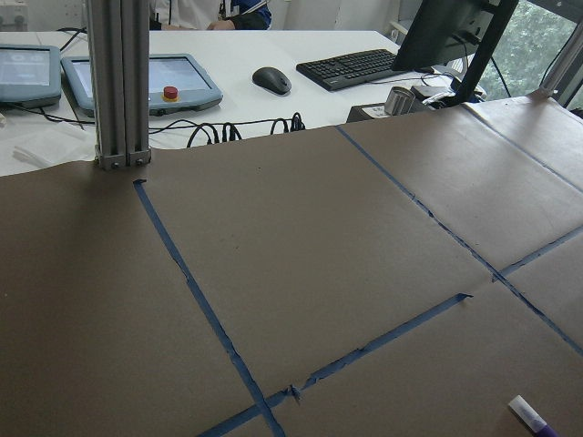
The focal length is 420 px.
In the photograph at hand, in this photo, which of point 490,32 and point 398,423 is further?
point 490,32

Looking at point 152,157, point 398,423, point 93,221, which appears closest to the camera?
point 398,423

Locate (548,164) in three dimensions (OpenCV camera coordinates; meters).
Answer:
(0.555, -0.122, 0.913)

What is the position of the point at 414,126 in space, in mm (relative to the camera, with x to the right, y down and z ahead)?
(261, -201, 899)

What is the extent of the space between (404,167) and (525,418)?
44.7 centimetres

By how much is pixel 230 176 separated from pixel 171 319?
0.259m

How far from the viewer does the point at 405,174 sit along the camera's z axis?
0.750 metres

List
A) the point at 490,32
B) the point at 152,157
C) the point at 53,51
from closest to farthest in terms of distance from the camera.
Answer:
the point at 152,157 < the point at 53,51 < the point at 490,32

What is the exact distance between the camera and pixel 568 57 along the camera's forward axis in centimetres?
113.2

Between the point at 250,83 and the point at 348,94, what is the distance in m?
0.278

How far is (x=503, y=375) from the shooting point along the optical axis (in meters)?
0.481

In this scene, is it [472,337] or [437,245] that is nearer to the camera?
[472,337]

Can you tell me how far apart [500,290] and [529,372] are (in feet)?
0.402

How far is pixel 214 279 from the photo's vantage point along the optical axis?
48.8 cm

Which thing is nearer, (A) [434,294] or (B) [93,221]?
(B) [93,221]

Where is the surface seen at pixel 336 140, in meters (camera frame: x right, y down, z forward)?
(0.082, -0.148, 0.781)

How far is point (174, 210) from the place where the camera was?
21.82 inches

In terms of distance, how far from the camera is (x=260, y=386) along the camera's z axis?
1.339 ft

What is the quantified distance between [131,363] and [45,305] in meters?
0.109

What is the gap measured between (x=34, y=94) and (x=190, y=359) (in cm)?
65.4

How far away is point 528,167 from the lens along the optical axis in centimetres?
87.7

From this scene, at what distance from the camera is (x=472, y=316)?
53.8 cm

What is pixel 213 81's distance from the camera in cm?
105.0
